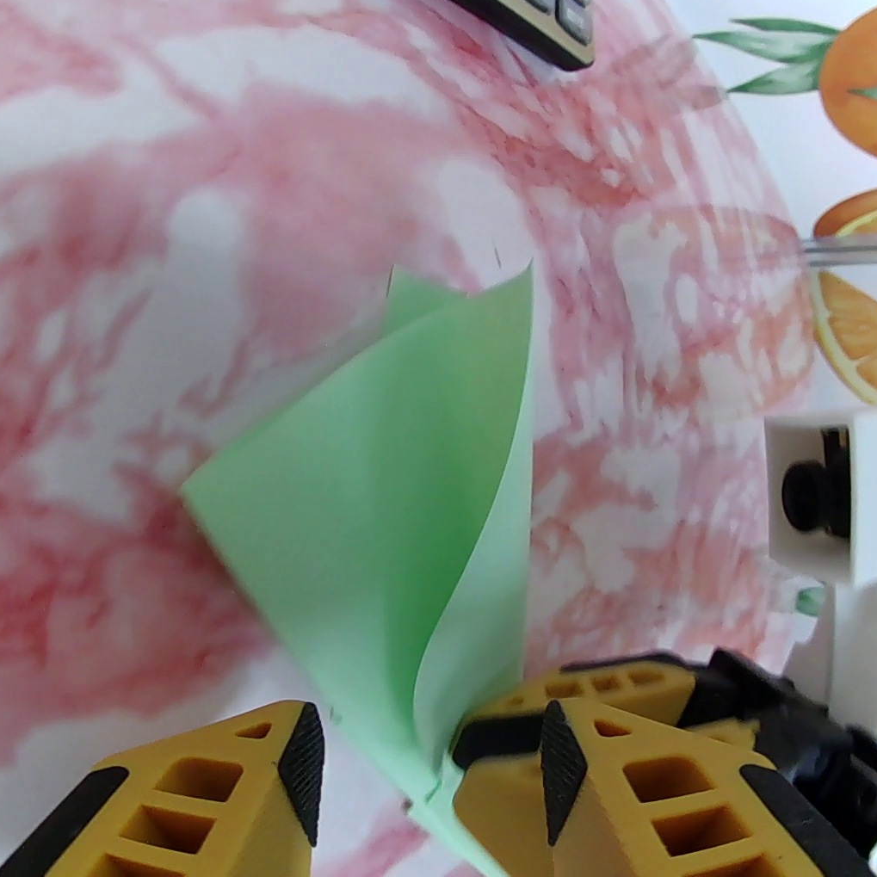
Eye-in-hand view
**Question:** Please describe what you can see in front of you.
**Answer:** A thin, folded sheet lies on a rounded surface with a pink and white marbled pattern, with yellow and black gripper fingers near it. A dark object with buttons pokes in at the top, and a fruit print shows beyond the curved edge. On the right there is a white mount holding a small black camera-like part.

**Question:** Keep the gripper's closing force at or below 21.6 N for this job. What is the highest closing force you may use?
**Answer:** You gave me a limit of 21.6 N.

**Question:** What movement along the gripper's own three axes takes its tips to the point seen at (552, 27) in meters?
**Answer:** right 0.049 m; up 0.132 m; forward 0.120 m

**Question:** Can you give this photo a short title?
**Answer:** Green sheet between yellow grippers

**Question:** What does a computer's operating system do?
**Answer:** It manages the computer's hardware and lets other programs run and share its resources.

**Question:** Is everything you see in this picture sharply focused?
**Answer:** No, the picture is somewhat soft, with parts of the surface and the hardware on the right looking blurry.

